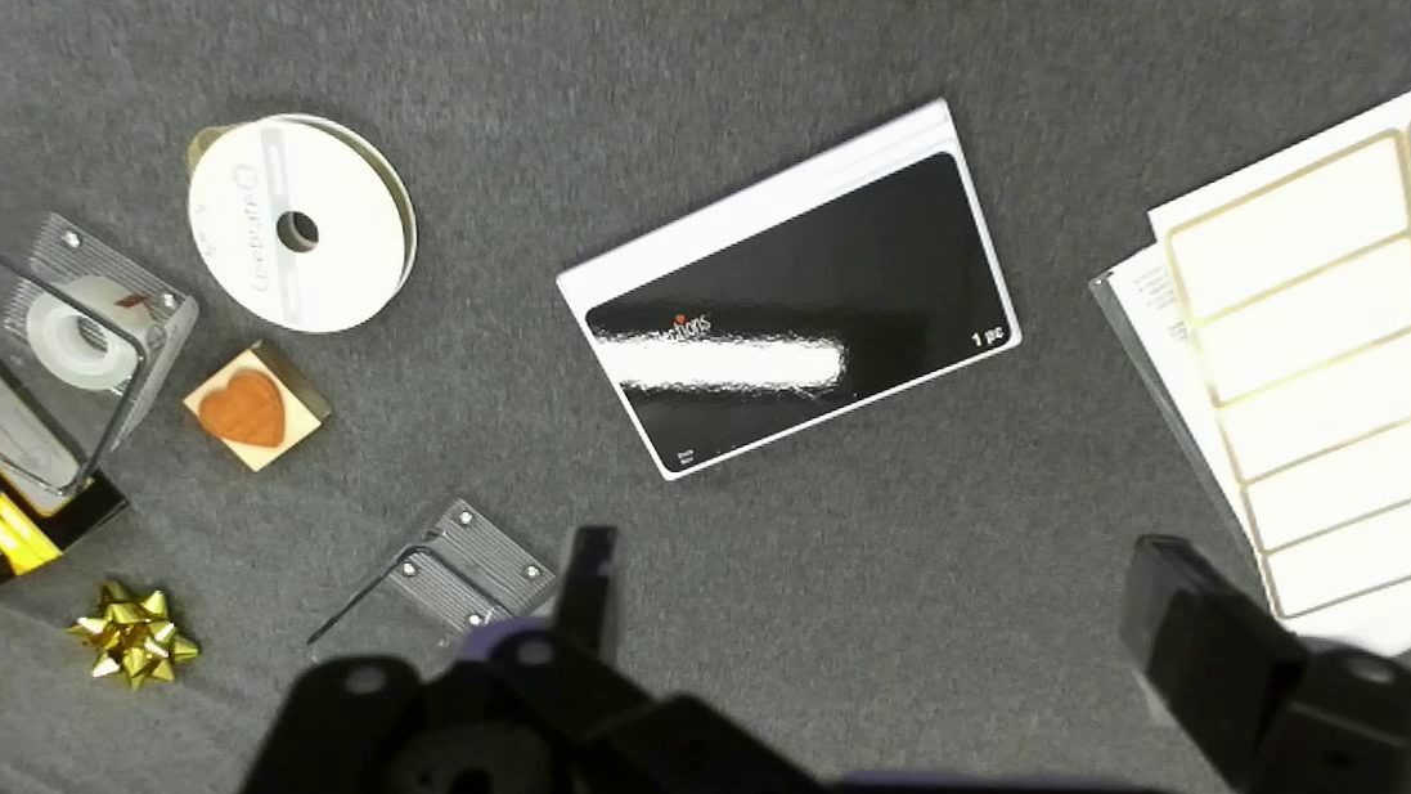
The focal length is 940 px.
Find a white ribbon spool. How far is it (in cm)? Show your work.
Pixel: (341, 264)
Edges: (280, 115), (324, 332)
Apparent size = sqrt((324 - 280)**2 + (332 - 115)**2) = 221 px
Real size ~ 10.0 cm
Depth = focal length * real size / apparent size = 940 * 10.0 / 221 = 42.5 cm
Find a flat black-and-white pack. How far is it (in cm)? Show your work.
Pixel: (794, 294)
Edges: (613, 391), (984, 219)
Apparent size = sqrt((984 - 613)**2 + (391 - 219)**2) = 409 px
Real size ~ 20.2 cm
Depth = focal length * real size / apparent size = 940 * 20.2 / 409 = 46.4 cm
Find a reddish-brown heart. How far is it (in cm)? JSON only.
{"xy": [243, 409], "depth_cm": 48.6}
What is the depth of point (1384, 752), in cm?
9.4
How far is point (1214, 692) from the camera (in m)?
0.135
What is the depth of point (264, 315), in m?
0.463
